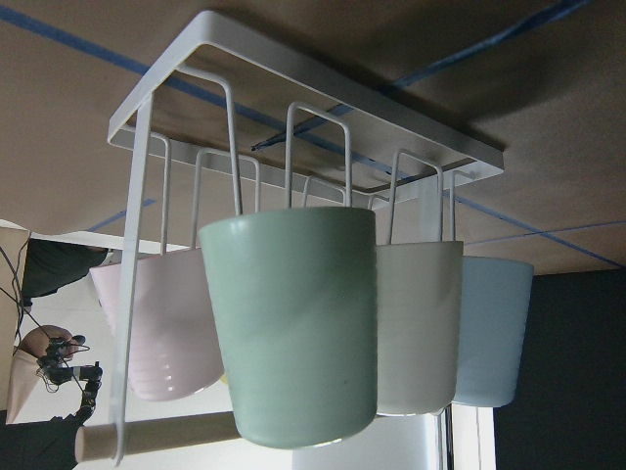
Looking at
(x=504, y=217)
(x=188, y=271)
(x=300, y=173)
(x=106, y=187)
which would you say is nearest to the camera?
(x=188, y=271)

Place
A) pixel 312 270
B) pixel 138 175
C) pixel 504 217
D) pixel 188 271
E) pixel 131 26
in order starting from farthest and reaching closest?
pixel 504 217, pixel 188 271, pixel 138 175, pixel 131 26, pixel 312 270

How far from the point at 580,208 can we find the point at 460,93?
0.285 m

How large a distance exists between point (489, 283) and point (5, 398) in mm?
1109

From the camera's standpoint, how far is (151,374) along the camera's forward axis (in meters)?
0.259

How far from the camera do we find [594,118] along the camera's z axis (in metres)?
0.267

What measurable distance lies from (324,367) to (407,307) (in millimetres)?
70

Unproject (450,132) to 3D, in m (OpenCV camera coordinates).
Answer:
(0.084, -0.065, 0.280)

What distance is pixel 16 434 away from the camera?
38.74 inches

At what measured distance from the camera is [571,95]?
0.242 m

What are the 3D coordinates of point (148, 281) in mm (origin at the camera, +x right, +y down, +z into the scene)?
(-91, 24, 250)

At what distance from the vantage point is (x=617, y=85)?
9.12 inches

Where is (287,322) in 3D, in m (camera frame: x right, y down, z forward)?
(-0.009, 0.030, 0.160)

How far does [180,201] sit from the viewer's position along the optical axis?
1.450 ft

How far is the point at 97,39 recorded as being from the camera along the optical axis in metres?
0.202

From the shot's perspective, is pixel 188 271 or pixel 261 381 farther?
pixel 188 271

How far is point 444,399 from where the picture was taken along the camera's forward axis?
0.226m

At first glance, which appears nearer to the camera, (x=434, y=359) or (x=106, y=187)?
(x=434, y=359)

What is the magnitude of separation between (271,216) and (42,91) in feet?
0.566

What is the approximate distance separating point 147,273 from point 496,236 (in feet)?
1.523

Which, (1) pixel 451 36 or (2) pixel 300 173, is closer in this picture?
(1) pixel 451 36

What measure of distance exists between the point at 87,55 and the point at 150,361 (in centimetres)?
16.2

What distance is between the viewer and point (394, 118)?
0.814 ft
